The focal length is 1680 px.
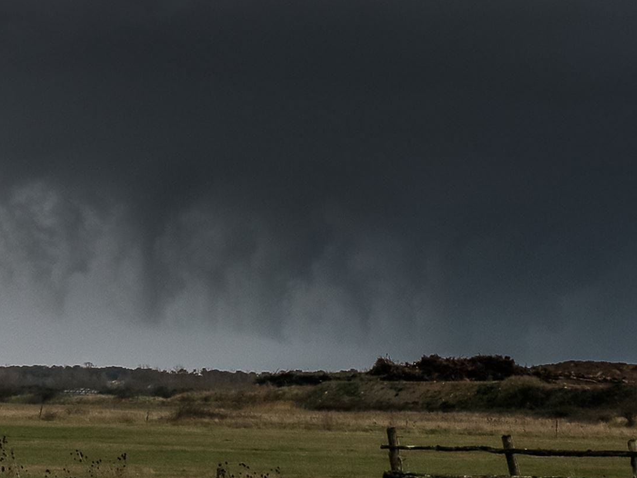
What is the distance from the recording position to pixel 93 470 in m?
49.6

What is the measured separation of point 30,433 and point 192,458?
901 inches

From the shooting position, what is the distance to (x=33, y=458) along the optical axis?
5829 centimetres

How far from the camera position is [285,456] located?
2463 inches

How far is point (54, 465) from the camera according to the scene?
5325 cm

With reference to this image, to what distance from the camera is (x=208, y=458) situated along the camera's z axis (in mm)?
59329

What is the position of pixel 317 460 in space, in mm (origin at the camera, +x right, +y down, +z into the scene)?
(13, 7849, 60161)

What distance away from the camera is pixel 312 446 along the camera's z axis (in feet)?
234

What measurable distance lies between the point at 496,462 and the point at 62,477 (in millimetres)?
18314

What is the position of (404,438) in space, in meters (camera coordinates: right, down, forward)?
(3.67, 8.49, 71.44)

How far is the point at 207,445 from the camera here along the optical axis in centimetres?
7088

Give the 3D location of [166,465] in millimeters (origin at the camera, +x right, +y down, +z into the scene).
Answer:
(-4783, 7233, 54656)

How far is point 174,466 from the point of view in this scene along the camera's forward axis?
2138 inches

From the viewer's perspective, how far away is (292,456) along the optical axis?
62.5 metres
